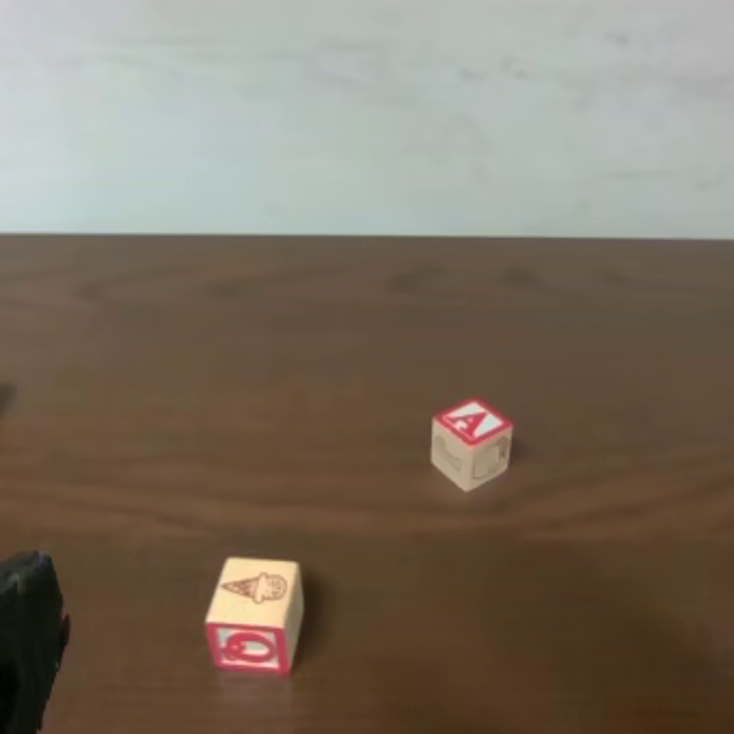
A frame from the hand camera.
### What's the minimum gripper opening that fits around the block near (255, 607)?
It's about 34 mm across.

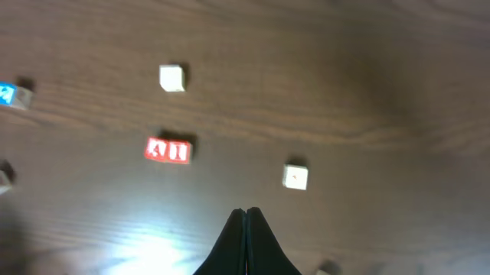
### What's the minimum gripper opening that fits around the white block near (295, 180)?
It's about 35 mm across.

